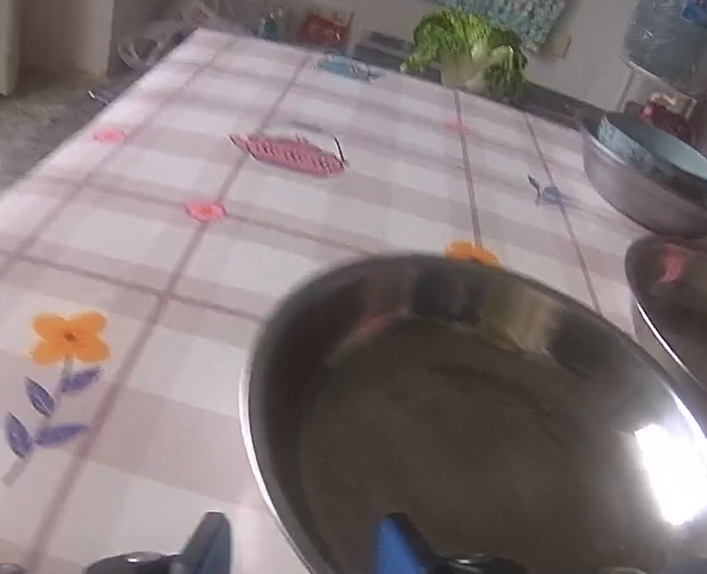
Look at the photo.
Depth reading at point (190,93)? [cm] roughly 47.6 cm
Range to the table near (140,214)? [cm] roughly 32.9 cm
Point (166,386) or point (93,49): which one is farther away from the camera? point (93,49)
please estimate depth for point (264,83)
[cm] roughly 52.4 cm
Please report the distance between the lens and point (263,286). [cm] roughly 30.5 cm
